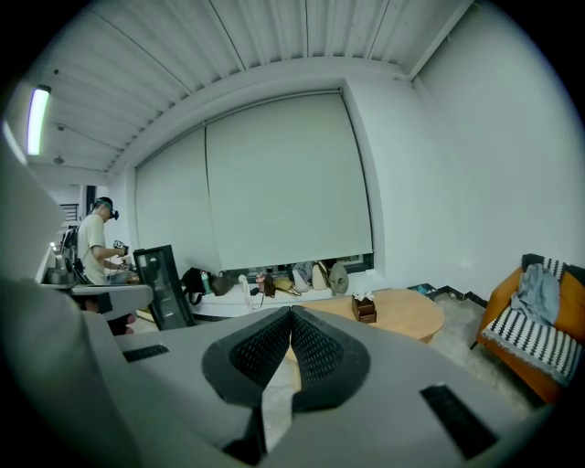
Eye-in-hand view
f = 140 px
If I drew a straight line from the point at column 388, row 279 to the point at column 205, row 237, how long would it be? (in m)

2.08m

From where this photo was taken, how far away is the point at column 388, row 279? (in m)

1.15m

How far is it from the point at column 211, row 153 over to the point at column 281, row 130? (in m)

0.89m

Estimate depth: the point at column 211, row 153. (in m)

1.43m

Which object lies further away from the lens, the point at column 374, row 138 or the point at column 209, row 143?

the point at column 209, row 143

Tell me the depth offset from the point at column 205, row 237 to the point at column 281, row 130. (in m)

-0.20m

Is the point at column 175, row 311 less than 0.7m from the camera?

no

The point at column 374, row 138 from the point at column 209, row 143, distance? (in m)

1.90m

